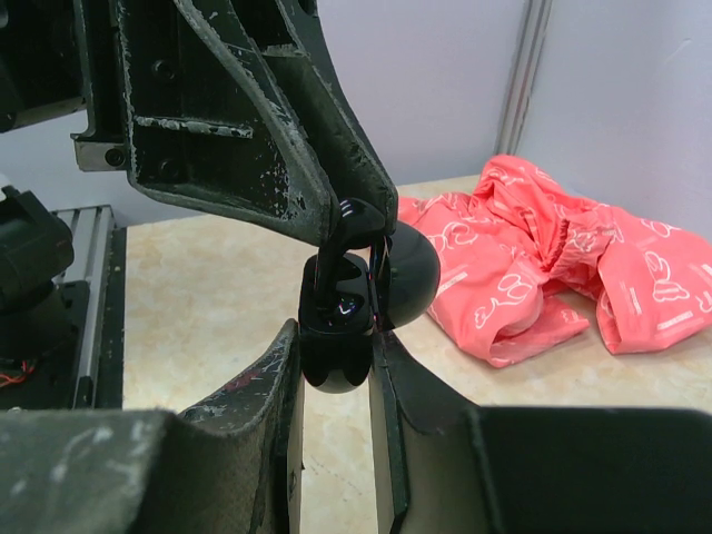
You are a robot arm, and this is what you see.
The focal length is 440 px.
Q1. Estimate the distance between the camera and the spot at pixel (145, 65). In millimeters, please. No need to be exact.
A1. 129

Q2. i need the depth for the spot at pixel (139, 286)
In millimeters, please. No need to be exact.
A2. 510

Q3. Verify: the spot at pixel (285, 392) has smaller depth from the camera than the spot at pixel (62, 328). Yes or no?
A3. Yes.

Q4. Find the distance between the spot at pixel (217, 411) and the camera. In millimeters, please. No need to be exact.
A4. 76

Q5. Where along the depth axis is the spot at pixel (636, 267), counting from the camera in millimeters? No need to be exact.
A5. 454

